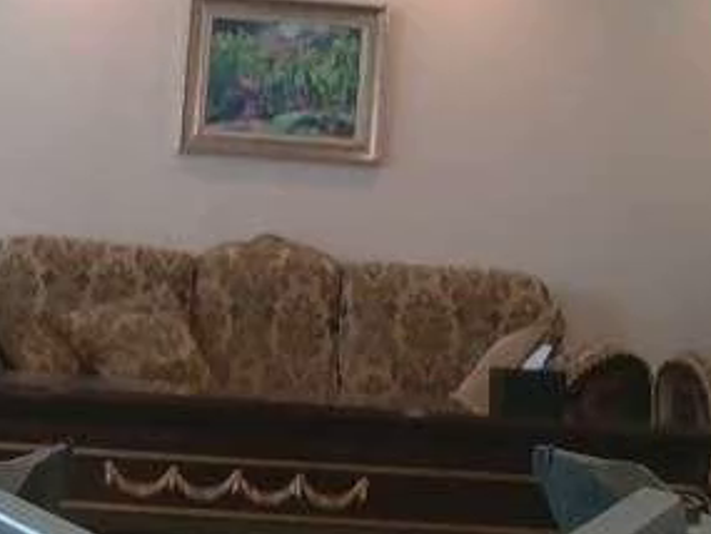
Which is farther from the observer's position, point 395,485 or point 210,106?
point 210,106

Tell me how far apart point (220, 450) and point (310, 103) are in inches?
88.93

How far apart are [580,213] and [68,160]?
1912 millimetres

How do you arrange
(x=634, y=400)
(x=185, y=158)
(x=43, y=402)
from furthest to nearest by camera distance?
(x=185, y=158) → (x=634, y=400) → (x=43, y=402)

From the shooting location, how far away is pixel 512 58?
3.761 meters

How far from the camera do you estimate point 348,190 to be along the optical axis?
3641mm

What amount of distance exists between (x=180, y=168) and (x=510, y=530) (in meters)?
2.288

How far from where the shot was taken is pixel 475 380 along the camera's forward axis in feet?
10.042

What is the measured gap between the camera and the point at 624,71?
3806mm

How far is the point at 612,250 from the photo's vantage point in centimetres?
372.7

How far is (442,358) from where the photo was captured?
10.723 feet

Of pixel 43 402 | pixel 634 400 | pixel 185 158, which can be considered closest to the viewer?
pixel 43 402

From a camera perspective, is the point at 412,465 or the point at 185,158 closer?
the point at 412,465

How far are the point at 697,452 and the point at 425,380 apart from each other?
63.18 inches

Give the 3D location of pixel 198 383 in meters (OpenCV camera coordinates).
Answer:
(-0.475, 0.348, 2.912)

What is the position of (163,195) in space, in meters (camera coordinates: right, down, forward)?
(-0.713, -0.263, 3.556)

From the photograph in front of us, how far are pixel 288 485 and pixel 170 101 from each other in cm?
230.0

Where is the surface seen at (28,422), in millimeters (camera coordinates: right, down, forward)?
(-530, 253, 1543)

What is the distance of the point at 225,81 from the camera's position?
361.7cm

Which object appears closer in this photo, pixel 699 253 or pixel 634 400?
pixel 634 400

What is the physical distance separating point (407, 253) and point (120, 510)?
2198mm

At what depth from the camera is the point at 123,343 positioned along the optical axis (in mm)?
2968

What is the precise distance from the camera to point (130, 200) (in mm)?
3540
